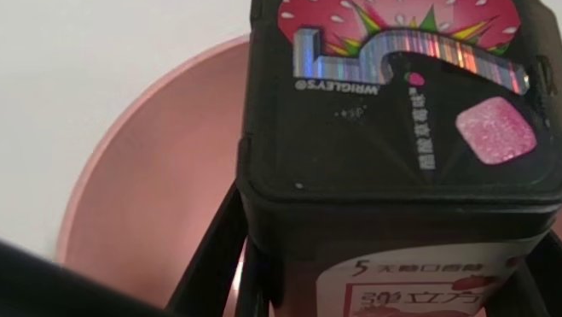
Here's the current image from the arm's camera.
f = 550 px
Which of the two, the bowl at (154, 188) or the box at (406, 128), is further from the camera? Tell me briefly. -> That's the bowl.
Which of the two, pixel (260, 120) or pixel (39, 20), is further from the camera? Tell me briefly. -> That's pixel (39, 20).
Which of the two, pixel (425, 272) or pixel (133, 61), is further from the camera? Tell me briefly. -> That's pixel (133, 61).
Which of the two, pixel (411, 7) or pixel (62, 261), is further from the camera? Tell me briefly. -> That's pixel (62, 261).
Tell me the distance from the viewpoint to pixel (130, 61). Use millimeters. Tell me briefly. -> The camera is 269 mm from pixel (130, 61).
